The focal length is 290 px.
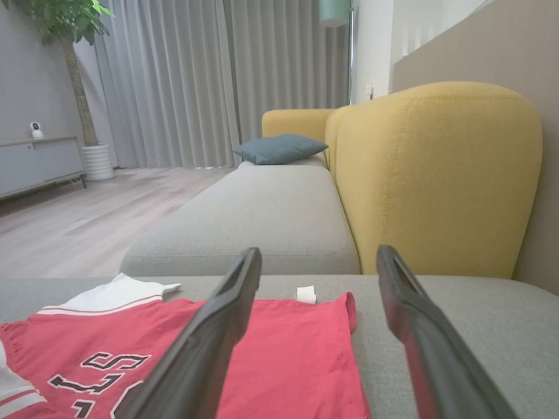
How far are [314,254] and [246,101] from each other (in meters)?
3.38

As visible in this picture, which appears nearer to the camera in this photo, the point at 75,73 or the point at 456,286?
the point at 456,286

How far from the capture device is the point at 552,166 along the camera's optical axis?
469 millimetres

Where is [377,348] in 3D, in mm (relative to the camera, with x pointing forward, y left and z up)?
(289, -105, -150)

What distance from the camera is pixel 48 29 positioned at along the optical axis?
2895mm

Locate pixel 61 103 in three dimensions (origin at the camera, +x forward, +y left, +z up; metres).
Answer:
(3.161, 2.164, 1.054)

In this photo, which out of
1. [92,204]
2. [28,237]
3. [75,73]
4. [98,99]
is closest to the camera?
[28,237]

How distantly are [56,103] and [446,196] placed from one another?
3.75 meters

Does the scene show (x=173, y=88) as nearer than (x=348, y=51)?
No

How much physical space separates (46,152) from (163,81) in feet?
5.35

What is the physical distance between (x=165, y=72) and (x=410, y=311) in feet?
13.74

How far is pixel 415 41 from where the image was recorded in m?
1.54

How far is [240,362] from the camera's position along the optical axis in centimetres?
28.2

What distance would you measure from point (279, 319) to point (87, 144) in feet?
12.01

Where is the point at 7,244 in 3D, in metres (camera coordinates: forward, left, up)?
(1.706, 1.500, -0.197)

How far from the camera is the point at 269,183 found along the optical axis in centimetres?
118.2

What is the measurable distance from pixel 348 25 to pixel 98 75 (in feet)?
9.69

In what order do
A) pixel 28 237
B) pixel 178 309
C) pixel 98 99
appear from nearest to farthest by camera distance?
pixel 178 309 → pixel 28 237 → pixel 98 99

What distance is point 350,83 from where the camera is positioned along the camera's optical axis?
335.0 cm

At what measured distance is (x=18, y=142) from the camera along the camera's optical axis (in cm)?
234.0

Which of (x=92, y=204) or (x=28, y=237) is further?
(x=92, y=204)

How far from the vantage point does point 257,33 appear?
344.5 centimetres

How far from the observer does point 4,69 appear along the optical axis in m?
2.60
